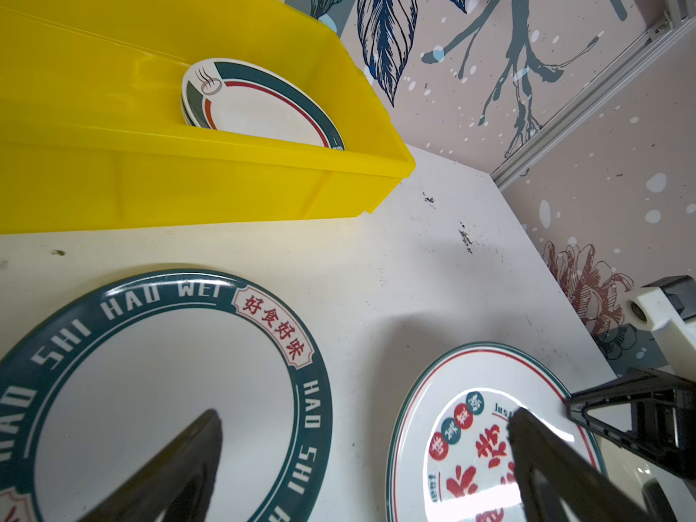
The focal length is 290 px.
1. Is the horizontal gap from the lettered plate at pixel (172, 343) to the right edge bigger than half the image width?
Yes
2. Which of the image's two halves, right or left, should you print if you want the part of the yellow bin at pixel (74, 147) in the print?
Left
